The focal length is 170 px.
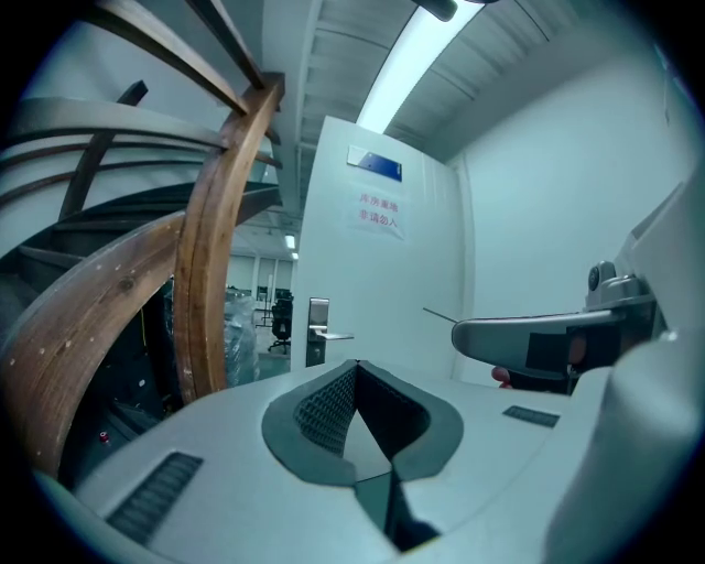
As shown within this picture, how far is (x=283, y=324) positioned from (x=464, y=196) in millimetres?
3215

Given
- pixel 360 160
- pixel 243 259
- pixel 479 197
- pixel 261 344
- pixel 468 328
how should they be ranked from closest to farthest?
1. pixel 468 328
2. pixel 360 160
3. pixel 479 197
4. pixel 261 344
5. pixel 243 259

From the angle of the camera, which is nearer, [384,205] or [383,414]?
[383,414]

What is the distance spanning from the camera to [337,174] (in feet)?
1.986

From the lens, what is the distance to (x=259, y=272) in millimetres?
3597

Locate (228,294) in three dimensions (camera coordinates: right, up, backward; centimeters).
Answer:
(-84.6, -9.1, -96.1)

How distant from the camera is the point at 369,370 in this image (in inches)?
3.59

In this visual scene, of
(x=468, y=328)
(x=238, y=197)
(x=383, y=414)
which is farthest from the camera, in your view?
(x=238, y=197)

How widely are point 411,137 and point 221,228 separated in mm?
1545

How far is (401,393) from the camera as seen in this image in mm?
67

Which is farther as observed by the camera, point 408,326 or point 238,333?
point 238,333

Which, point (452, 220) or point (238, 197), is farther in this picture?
point (452, 220)

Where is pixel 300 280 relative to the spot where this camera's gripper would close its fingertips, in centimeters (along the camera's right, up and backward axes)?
(-19.7, 5.6, -45.3)

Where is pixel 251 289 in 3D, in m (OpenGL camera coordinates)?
(-2.449, -0.191, -3.597)

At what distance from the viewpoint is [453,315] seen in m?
0.794

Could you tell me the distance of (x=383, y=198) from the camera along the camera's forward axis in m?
0.670

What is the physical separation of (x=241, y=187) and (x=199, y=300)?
0.477m

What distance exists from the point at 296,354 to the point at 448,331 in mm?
739

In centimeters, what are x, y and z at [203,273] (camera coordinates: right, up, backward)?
(-49.8, 2.4, -43.7)

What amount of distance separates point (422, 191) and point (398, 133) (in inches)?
33.74

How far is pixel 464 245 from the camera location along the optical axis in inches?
32.46

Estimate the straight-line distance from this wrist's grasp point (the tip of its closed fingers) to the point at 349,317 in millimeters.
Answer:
515

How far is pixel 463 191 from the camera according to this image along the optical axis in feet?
2.700

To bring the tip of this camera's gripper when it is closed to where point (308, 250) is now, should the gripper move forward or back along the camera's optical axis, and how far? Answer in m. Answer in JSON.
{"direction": "forward", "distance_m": 0.463}

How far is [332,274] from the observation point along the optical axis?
0.598 meters

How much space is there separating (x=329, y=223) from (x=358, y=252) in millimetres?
156

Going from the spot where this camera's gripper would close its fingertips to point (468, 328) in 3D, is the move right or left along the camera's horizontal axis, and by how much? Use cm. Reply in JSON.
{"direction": "right", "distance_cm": 9.4}
